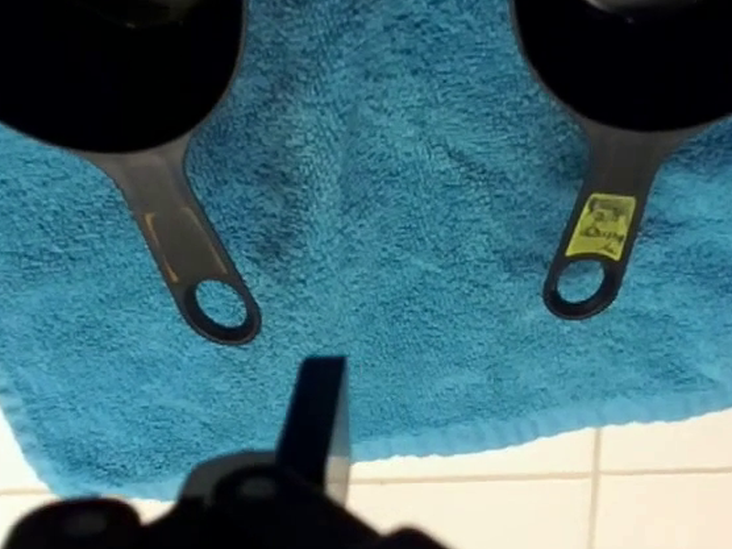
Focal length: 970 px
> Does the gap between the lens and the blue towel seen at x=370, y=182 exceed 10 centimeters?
yes
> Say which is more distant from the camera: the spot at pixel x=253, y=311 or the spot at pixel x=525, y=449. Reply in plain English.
The spot at pixel x=525, y=449 is further away.
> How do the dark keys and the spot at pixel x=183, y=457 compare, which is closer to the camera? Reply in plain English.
I can't spot any dark keys.
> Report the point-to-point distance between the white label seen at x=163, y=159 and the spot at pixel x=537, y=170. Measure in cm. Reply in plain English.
I can't spot any white label.
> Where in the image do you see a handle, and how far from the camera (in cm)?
x=169, y=216, 26.8 centimeters
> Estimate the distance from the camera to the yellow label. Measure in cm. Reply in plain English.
Its depth is about 27.7 centimeters.
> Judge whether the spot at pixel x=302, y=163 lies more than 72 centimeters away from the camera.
no
